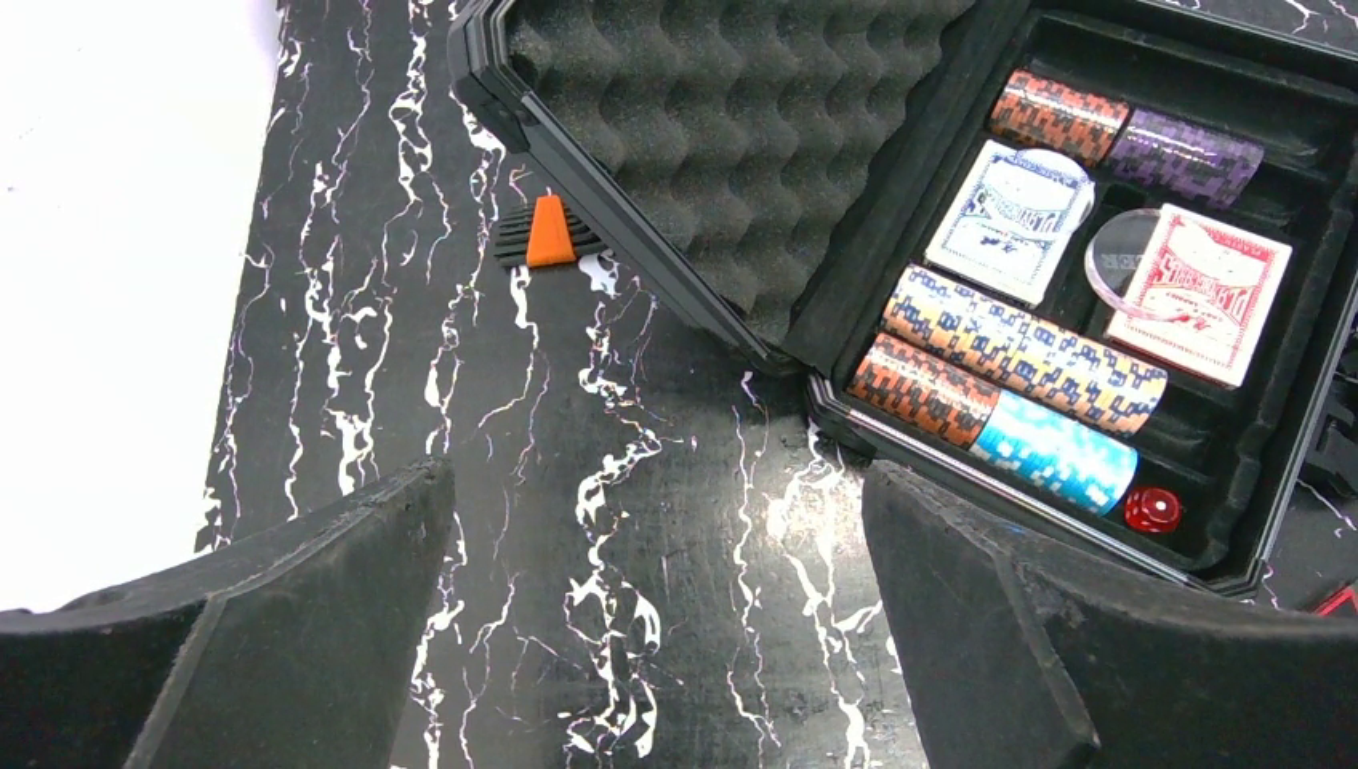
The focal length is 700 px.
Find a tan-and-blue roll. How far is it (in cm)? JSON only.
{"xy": [1049, 364], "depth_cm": 34.4}
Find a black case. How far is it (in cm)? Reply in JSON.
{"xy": [992, 39], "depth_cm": 40.2}
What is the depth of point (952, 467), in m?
0.33
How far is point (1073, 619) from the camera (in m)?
0.07
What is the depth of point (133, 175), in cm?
43.8
